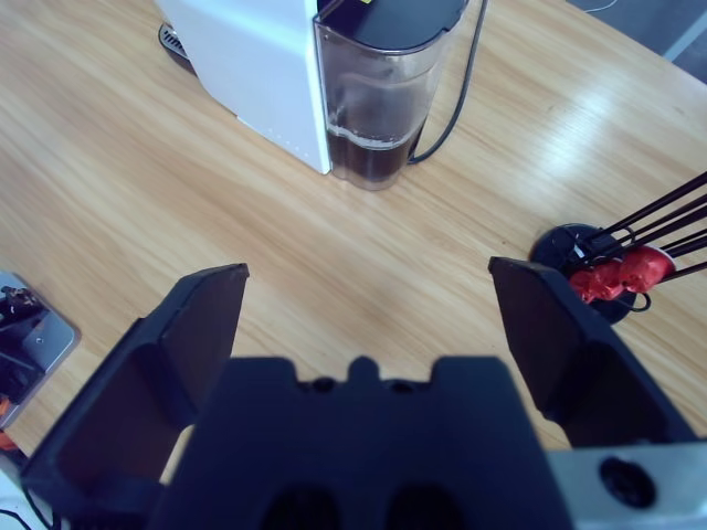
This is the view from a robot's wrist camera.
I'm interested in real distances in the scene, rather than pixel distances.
How far is pixel (362,133) from pixel (393,213)? ~9.9 cm
Compute the depth of pixel (154,252) in camera coordinates. ~32.7 cm
Which is closer: pixel (362,133), pixel (78,172)? pixel (362,133)
Quick one: pixel (211,23) or pixel (197,158), which is farther out from the camera? pixel (197,158)
Is pixel (658,39) nearer to the camera than pixel (393,213), or the other way round? pixel (393,213)
Any idea how far pixel (211,23) is from pixel (154,252)? ~20.9 cm
